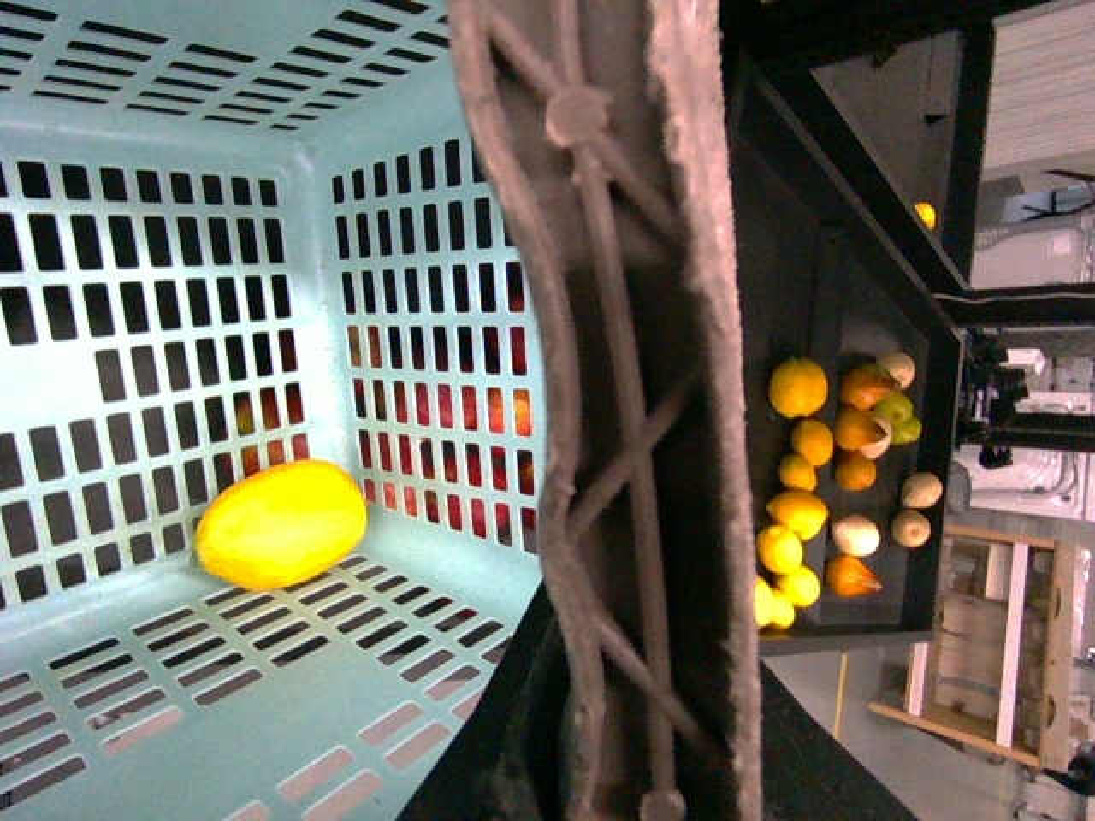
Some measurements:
Q: How far should the jaws open to grab the lemon at (281, 524)?
A) 5.6 centimetres B) 11.5 centimetres C) 23.6 centimetres
A: A)
Q: Figure out the length of the lemon at (281, 524).
A) 1.7 centimetres B) 3.7 centimetres C) 7.9 centimetres
A: C)
